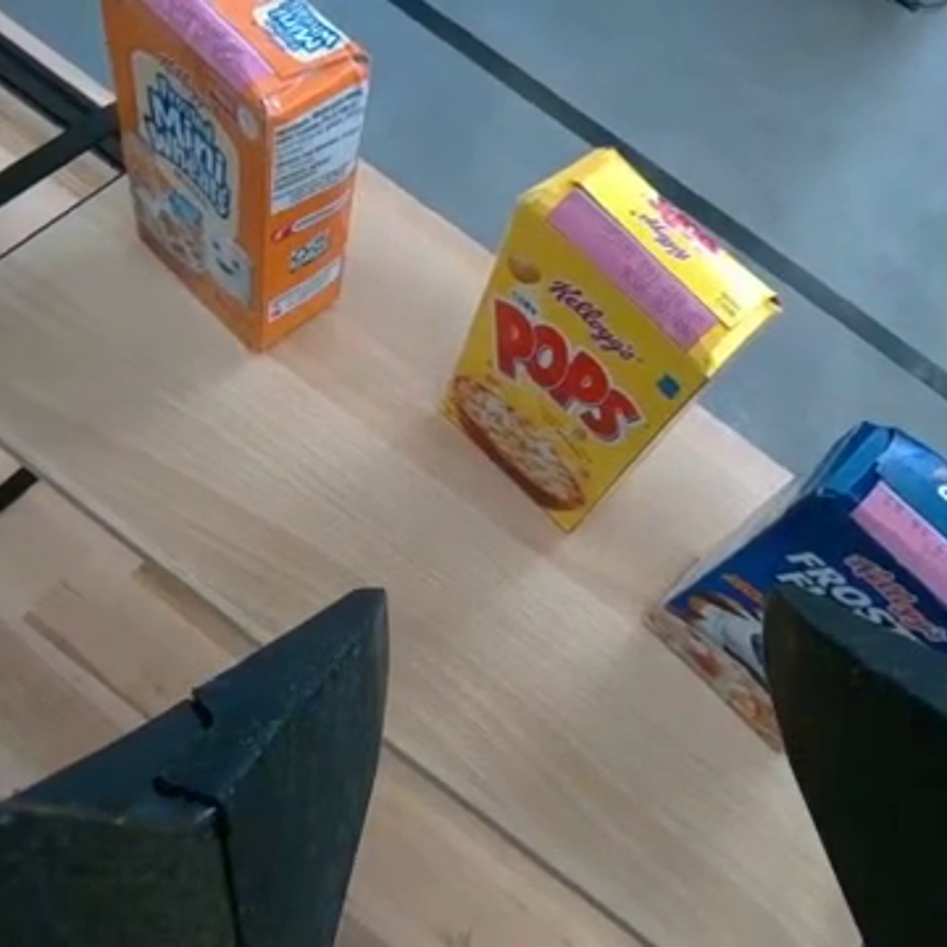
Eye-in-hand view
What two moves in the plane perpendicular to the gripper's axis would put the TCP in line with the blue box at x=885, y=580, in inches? 3.5 in right, 2.0 in down
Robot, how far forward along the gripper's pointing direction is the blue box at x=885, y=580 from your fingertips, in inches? 4.2 in
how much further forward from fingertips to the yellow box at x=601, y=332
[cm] 15.4 cm
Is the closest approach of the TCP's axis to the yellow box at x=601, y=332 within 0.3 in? no
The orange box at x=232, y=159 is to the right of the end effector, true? no
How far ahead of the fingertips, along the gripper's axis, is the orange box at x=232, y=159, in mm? 175 mm
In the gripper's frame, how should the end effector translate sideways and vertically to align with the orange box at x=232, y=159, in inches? 3.6 in left, 2.2 in up
